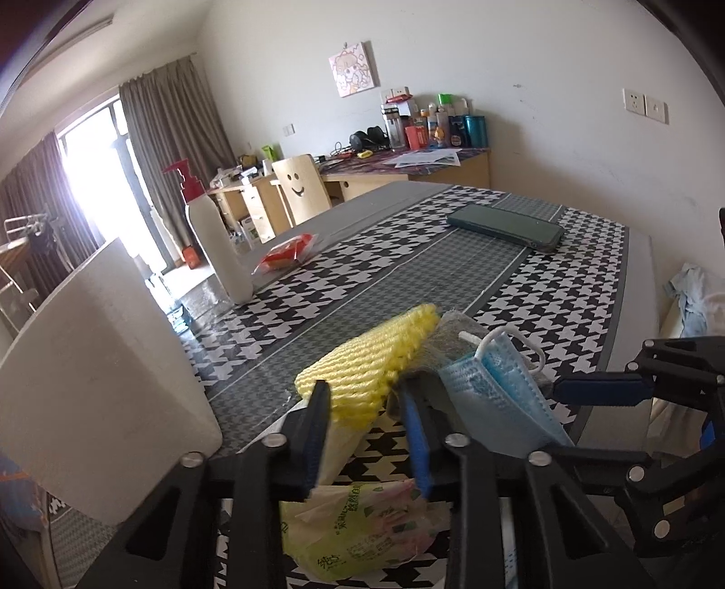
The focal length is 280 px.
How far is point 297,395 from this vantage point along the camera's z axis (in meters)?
0.21

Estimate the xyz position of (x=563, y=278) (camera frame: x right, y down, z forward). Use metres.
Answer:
(0.210, -0.039, 0.237)

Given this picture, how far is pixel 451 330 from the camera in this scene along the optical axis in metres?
0.17

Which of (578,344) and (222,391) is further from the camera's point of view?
(222,391)

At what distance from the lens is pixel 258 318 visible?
0.991 ft

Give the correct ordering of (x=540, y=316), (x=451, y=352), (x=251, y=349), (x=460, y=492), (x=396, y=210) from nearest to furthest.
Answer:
1. (x=460, y=492)
2. (x=451, y=352)
3. (x=540, y=316)
4. (x=251, y=349)
5. (x=396, y=210)

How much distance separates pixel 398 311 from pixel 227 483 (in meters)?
0.21

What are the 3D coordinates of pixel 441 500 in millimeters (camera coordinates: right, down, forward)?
(21, 52, 64)

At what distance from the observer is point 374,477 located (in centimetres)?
14.6

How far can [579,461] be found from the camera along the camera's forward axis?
73 millimetres

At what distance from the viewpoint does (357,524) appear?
0.339ft

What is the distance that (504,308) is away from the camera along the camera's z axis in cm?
22.7

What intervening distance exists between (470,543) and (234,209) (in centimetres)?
273.4

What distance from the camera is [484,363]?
0.337 ft

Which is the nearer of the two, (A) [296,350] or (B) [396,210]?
(A) [296,350]

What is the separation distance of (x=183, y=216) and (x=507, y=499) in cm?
381.4

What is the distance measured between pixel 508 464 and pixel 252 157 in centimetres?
317.4

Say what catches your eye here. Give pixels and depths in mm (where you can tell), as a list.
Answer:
- white pump bottle (218, 254): 294 mm
- houndstooth table (567, 290): 224 mm
- yellow foam net (372, 363)
